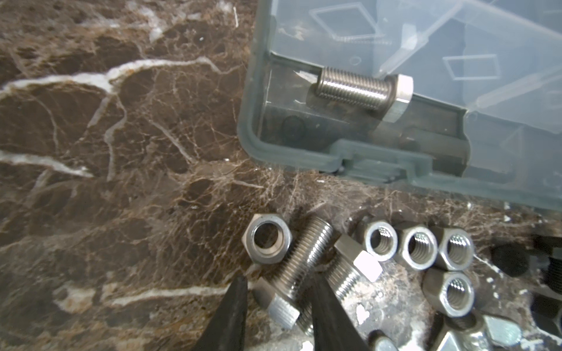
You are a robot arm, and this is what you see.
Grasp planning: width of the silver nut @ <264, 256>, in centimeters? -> 2.4 centimeters
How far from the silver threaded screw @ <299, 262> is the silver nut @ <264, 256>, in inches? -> 0.7 inches
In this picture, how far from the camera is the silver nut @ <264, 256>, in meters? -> 0.100 meters
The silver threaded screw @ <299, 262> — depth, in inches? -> 4.0 inches
